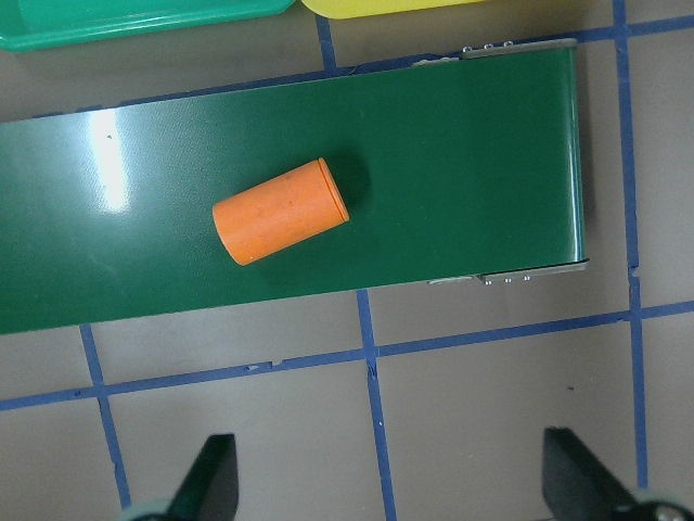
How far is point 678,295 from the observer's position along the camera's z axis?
1.456 feet

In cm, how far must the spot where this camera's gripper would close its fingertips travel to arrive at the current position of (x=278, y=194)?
20.7

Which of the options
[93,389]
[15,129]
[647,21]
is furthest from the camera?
[93,389]

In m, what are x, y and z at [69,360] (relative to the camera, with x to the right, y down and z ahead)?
(-0.250, 0.090, 0.450)

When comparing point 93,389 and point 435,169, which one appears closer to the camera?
point 435,169

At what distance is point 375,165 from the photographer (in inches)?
14.03

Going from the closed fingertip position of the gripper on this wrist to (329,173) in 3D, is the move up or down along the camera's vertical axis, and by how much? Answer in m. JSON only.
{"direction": "up", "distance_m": 0.115}

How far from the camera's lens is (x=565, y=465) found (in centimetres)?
12.9

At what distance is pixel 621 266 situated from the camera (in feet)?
1.439

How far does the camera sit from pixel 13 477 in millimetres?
469

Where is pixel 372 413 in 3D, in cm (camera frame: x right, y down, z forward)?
(2.1, 13.9, 46.0)

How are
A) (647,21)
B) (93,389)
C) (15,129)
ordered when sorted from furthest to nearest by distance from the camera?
(93,389) > (647,21) > (15,129)

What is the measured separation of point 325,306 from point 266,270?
9.2 cm

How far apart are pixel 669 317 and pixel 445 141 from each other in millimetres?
272

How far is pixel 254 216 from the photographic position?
33.1 centimetres

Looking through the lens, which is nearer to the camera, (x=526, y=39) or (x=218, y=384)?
(x=526, y=39)

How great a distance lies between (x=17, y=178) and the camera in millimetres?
356

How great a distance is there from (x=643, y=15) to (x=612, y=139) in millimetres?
100

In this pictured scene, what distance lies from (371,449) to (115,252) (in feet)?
0.922

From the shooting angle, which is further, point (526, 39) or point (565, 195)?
point (526, 39)

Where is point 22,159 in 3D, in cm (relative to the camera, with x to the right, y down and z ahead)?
(-23.1, -7.2, 35.5)

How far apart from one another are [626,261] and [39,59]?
0.520 metres

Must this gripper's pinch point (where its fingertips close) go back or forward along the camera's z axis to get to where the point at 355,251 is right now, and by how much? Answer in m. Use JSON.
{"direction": "forward", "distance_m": 0.205}

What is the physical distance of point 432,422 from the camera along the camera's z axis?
0.462 metres

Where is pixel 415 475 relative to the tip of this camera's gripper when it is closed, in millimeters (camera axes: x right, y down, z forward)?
(50, 144, 311)

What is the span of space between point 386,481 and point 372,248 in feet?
0.793

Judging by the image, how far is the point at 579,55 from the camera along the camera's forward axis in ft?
1.343
